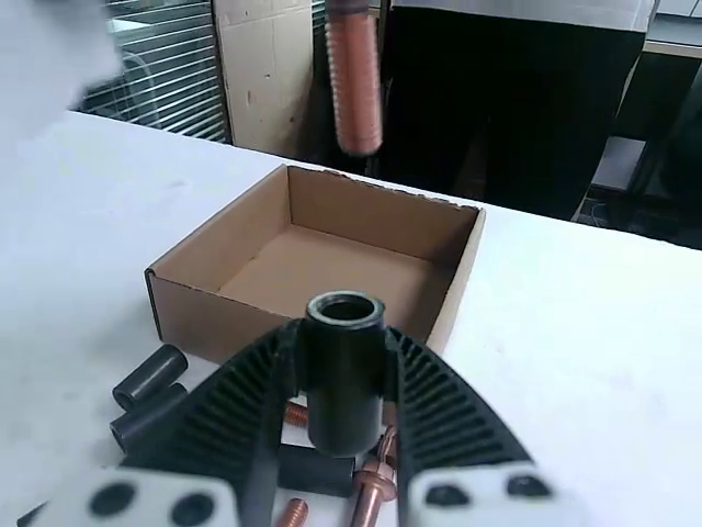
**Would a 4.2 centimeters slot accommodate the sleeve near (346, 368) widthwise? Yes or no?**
yes

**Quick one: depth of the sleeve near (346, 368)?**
about 11.8 centimeters

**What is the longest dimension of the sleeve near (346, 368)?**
about 4.3 centimeters

